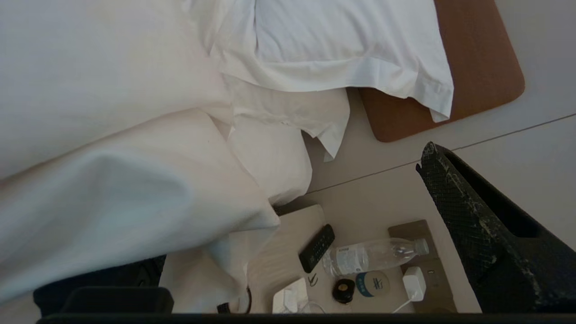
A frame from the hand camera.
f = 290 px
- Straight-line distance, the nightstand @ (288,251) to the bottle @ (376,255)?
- 203 millimeters
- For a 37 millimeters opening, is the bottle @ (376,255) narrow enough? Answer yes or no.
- No
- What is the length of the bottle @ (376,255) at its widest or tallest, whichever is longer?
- 246 millimeters
